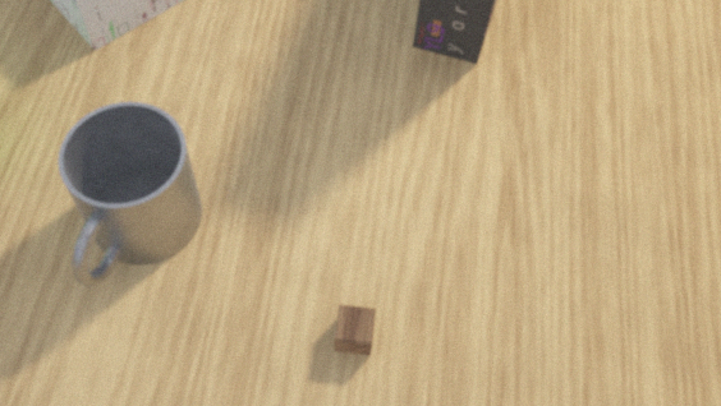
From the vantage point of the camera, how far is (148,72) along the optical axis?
0.650 m

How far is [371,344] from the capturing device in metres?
0.525

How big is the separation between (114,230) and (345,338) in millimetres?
165

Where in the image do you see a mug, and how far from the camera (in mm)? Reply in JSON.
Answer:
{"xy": [127, 171], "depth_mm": 598}

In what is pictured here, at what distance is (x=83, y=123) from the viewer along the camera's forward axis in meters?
0.525

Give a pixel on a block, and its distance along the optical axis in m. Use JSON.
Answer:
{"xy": [354, 330], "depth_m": 0.528}

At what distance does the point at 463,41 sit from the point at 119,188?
0.960ft

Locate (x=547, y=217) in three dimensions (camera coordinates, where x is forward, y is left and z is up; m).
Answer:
(0.602, -0.138, -0.011)

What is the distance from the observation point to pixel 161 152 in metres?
0.580

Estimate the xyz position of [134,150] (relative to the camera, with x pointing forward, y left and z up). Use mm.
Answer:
(579, 163, 38)

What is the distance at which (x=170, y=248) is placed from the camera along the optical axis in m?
0.563

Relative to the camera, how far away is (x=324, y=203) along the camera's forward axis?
59.9 centimetres

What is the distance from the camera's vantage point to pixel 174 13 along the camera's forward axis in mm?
681

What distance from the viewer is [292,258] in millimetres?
577
